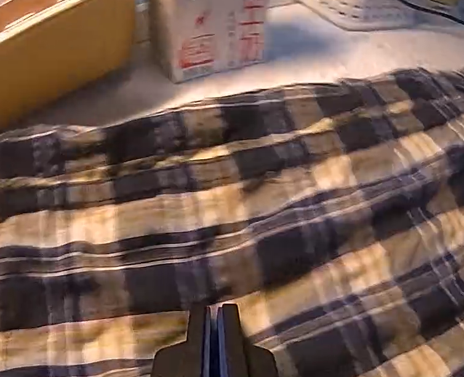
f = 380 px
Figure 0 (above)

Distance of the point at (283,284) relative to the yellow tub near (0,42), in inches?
6.0

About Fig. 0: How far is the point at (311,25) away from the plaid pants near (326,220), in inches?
8.2

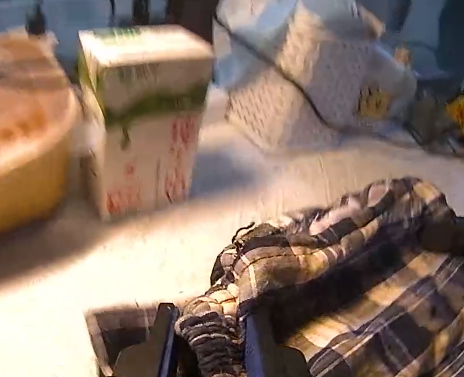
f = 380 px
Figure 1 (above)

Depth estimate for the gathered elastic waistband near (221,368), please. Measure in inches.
4.5

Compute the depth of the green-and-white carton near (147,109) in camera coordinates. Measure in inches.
7.7

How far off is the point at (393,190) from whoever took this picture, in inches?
7.6

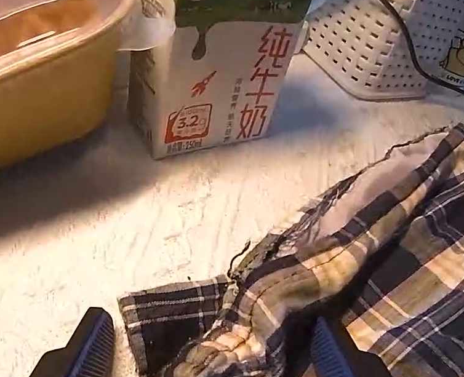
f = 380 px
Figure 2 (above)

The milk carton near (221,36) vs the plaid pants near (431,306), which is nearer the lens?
plaid pants

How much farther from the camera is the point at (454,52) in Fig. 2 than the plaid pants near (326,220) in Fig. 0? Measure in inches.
5.7

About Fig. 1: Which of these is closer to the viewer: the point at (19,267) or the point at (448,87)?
point at (19,267)

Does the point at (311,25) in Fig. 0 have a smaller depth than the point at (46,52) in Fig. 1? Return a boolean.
false

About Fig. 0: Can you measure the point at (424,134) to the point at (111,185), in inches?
5.6

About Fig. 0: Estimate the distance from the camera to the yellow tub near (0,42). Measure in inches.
5.3

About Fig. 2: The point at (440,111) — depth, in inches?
11.3

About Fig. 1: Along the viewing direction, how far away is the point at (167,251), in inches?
8.7

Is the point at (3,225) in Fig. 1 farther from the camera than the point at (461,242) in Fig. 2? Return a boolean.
true

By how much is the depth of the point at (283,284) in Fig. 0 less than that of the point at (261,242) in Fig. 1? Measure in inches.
1.0

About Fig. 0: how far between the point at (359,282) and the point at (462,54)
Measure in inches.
11.2

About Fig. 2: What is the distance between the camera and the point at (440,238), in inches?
5.2

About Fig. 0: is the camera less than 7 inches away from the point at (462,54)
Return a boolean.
false

